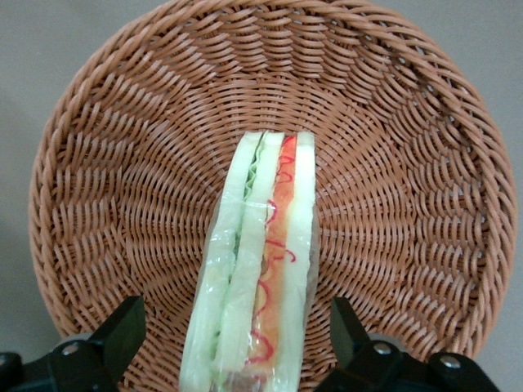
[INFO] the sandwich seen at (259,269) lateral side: right
